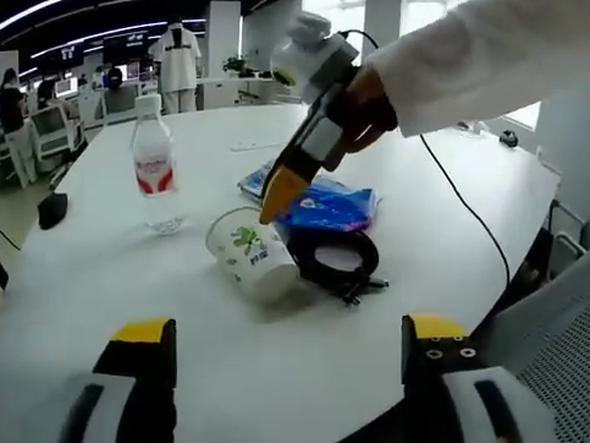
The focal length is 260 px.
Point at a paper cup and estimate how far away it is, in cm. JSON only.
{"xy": [248, 247], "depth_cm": 22.2}
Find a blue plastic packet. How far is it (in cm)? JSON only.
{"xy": [329, 204], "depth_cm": 33.9}
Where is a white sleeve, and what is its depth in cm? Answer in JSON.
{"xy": [481, 39], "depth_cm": 13.4}
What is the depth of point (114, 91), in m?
1.882
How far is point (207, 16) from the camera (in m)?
4.515
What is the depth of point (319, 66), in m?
0.201
